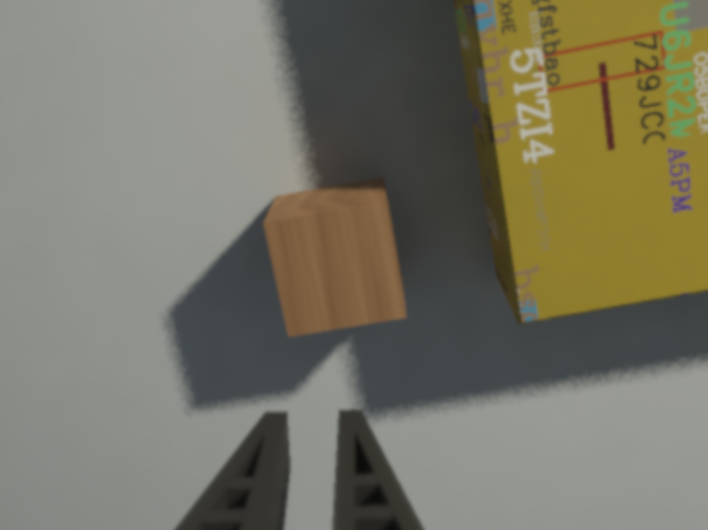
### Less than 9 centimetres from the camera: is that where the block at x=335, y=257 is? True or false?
false

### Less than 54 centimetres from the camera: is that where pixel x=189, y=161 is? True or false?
true

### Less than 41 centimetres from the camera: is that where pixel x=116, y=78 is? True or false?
true

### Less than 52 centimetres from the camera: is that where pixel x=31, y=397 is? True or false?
true

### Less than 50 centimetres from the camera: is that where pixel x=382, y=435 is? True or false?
true

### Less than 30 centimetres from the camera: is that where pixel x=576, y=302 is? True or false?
true

